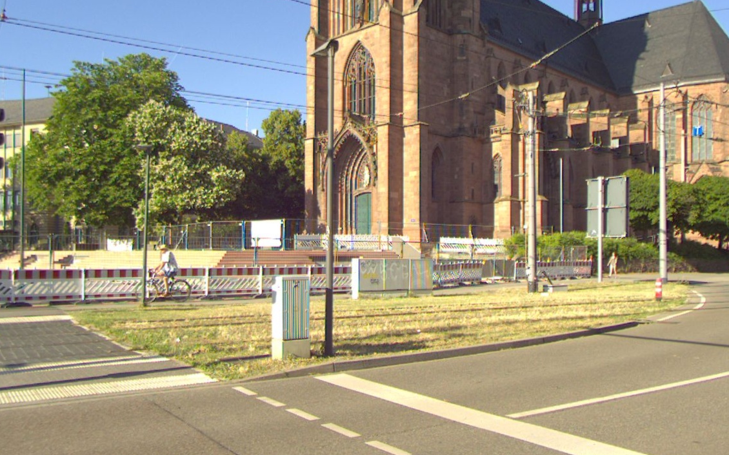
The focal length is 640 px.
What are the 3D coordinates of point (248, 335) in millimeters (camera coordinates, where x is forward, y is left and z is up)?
(12121, 2265, -2010)

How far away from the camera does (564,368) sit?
28.7ft

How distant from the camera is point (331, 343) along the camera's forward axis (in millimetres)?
11115

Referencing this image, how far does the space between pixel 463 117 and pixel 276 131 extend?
84.7 feet

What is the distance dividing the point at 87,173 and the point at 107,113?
530 centimetres

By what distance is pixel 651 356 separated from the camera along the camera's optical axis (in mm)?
10054

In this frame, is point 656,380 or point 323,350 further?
point 323,350

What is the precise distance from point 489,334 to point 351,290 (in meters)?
10.6

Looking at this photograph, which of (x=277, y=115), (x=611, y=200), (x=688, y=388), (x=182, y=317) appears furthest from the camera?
(x=277, y=115)

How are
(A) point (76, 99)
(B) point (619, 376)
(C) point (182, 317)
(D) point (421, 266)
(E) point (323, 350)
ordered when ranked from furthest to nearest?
1. (A) point (76, 99)
2. (D) point (421, 266)
3. (C) point (182, 317)
4. (E) point (323, 350)
5. (B) point (619, 376)

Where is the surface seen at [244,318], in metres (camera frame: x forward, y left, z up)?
(15.48, 2.97, -2.16)

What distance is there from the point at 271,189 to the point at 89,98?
23241mm

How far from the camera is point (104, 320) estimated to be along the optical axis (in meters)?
14.3

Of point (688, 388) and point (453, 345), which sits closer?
point (688, 388)

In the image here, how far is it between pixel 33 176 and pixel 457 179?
119 feet

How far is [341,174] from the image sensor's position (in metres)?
58.5

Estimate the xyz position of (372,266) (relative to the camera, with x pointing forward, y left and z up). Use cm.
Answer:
(2246, -26, -132)

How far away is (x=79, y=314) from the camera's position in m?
15.4

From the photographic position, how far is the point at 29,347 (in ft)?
33.9

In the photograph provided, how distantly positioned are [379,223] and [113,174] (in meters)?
22.2

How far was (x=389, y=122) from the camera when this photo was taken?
52.7 m

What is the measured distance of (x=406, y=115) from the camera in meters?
53.0

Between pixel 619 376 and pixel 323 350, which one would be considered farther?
pixel 323 350
